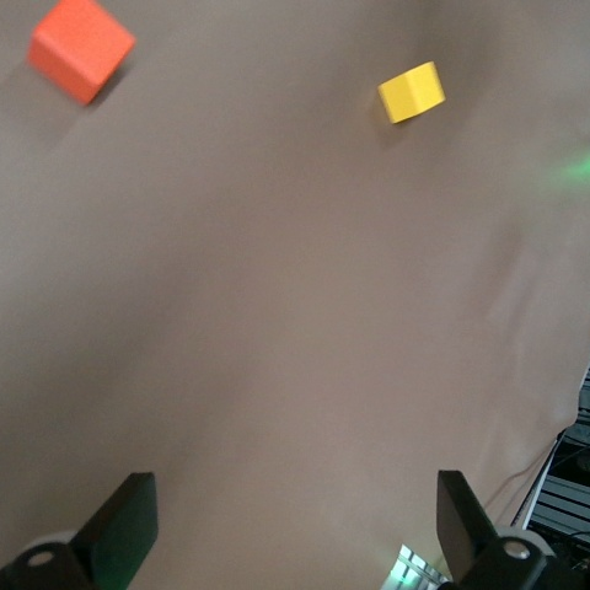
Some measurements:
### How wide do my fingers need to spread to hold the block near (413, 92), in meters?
0.048 m.

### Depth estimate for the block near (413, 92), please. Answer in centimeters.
55.5 cm.

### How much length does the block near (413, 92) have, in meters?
0.070 m.

